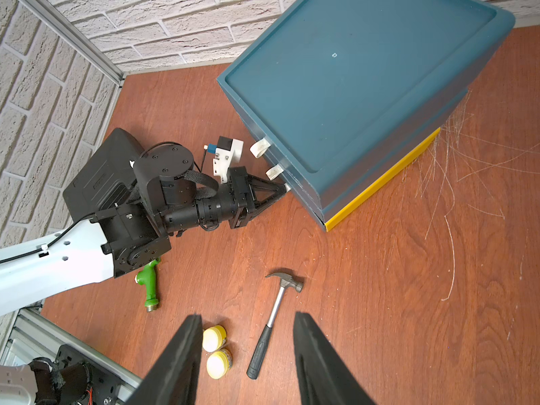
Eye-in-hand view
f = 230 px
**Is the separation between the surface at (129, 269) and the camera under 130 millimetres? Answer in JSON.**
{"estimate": false}

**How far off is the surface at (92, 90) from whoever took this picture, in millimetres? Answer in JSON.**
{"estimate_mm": 679}

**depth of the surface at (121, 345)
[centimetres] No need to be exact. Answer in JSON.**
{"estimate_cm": 46}

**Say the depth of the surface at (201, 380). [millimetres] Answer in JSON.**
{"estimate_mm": 402}

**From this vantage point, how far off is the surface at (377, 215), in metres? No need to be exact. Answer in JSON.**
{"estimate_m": 0.39}

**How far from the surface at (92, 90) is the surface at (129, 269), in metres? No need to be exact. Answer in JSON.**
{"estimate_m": 0.69}

